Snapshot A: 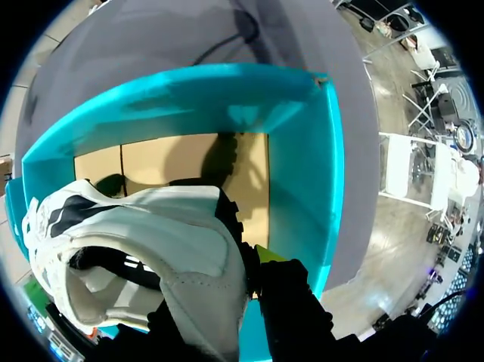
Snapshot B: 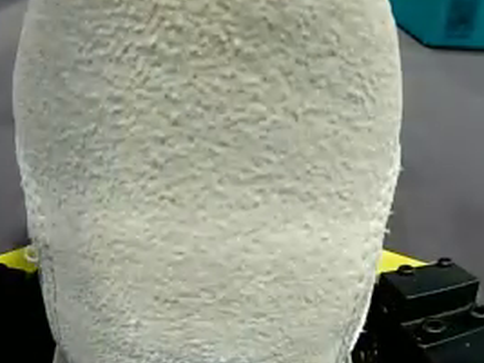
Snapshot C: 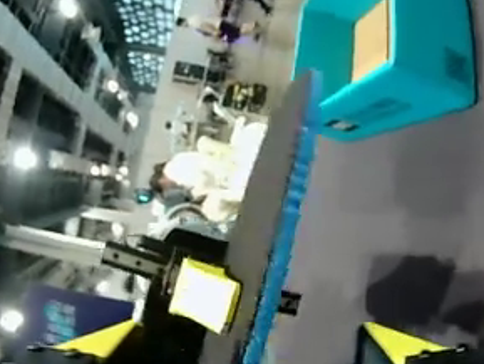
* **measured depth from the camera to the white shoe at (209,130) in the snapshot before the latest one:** 5.1 cm
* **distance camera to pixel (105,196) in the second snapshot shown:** 5.4 cm
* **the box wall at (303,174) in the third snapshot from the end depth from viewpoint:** 10.8 cm
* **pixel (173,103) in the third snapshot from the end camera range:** 8.5 cm
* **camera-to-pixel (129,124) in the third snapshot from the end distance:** 10.8 cm
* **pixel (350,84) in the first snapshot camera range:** 19.5 cm
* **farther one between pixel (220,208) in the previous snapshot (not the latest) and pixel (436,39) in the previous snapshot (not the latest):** pixel (436,39) in the previous snapshot (not the latest)
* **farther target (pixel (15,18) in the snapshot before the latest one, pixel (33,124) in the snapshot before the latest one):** pixel (15,18) in the snapshot before the latest one
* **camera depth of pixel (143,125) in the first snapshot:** 12.0 cm
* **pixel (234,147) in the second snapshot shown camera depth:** 5.2 cm
